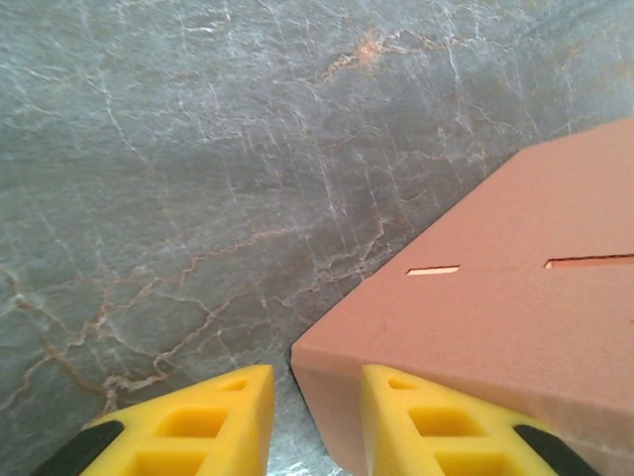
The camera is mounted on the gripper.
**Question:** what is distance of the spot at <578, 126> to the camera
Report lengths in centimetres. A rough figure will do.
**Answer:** 29

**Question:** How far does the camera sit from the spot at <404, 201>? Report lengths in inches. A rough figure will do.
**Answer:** 6

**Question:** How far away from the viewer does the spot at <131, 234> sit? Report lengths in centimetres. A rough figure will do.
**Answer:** 10

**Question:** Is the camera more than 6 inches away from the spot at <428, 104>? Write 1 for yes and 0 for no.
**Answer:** 1

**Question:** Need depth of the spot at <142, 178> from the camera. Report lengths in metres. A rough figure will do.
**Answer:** 0.10

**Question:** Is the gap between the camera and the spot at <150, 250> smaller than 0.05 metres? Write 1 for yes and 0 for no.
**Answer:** 0

